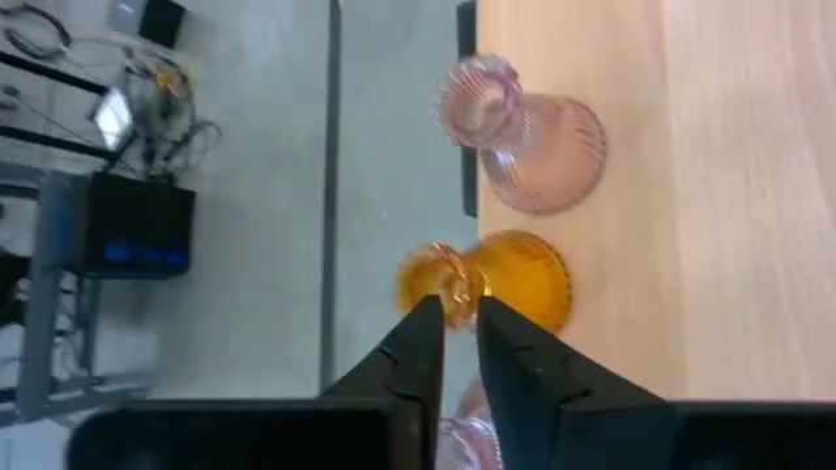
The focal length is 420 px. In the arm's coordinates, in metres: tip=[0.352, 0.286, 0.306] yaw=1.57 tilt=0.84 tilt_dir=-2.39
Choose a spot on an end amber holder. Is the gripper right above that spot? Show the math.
End amber holder: at (512, 268)
Where the gripper would land: (612, 324)
Gap right in the picture ≈ -0.031 m
Gap up in the picture ≈ 0.027 m
Picture right, in the arm's axes = (cos(yaw), sin(yaw)) = (cos(1.57), sin(1.57)) = (0.001, 1.000)
Picture up, in the arm's axes = (-sin(yaw), cos(yaw)) = (-1.000, 0.001)
Move = gap right × picture right + gap up × picture up = -0.031 × (0.001, 1.000) + 0.027 × (-1.000, 0.001) = (-0.027, -0.031) m
Target = tip + move = (0.352, 0.286) + (-0.027, -0.031) = (0.325, 0.255) m
Length of the move = √((-0.027)² + (-0.031)²) = 0.041 m
Lined up (within 0.02 m)? 0.041 ≥ 0.02, so no
